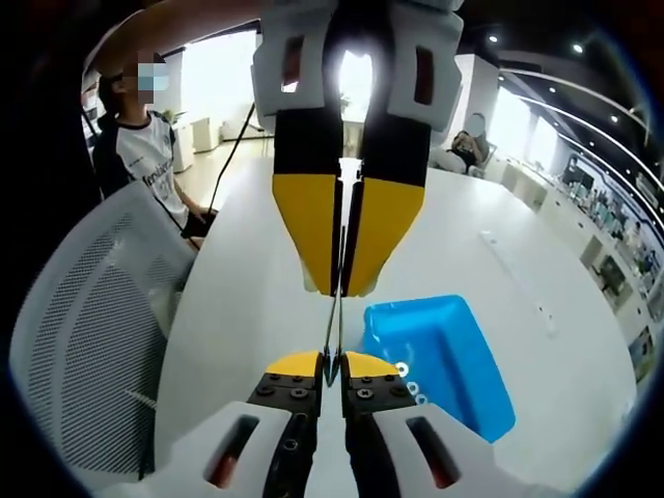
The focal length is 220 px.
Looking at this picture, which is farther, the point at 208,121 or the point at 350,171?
the point at 208,121

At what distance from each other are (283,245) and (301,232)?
27.7cm

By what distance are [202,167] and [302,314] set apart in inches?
130.43

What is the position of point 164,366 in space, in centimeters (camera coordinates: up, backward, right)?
(-12.5, -16.4, -18.9)

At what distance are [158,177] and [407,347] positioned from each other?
807 millimetres

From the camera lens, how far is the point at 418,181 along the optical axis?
2.56 inches

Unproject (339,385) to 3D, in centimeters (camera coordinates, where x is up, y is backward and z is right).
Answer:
(-12.9, -18.8, 0.5)

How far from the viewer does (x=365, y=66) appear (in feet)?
8.084

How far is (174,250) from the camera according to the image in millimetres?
263

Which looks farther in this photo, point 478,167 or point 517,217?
point 478,167

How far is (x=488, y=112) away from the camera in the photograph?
2522 mm

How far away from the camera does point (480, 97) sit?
94.74 inches

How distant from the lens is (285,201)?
0.226ft

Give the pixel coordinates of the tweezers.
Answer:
[334,323]

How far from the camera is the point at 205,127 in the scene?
2.821 m

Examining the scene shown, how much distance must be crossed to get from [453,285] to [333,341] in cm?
20.8

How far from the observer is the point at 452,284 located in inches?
12.00

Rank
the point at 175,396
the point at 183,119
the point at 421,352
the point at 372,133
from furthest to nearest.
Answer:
the point at 183,119 → the point at 421,352 → the point at 175,396 → the point at 372,133
